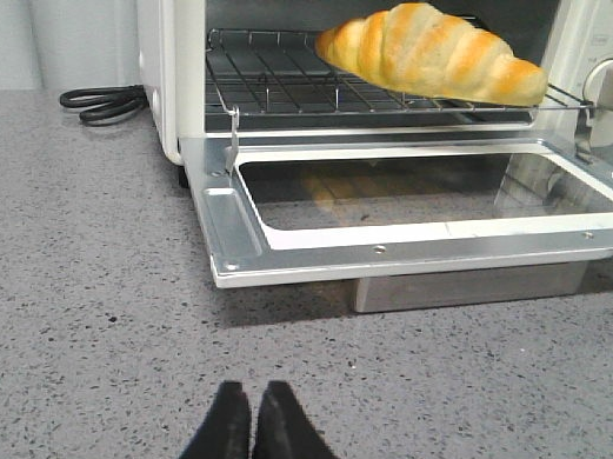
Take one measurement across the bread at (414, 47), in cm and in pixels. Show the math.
Actual span ≈ 14.5 cm
Endpoints: (328, 30), (544, 73)
Apparent span = √((544 − 328)² + (73 − 30)²) = 220 px
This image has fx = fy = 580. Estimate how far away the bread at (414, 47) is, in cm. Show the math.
Depth = focal length × actual span ÷ apparent span = 580 × 14.5 ÷ 220 = 38.2 cm
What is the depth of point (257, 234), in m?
0.30
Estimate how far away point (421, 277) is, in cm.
29.4
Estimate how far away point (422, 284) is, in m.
0.30
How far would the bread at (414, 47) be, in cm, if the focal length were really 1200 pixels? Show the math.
Depth = focal length × actual span ÷ apparent span = 1200 × 14.5 ÷ 220 = 79.1 cm
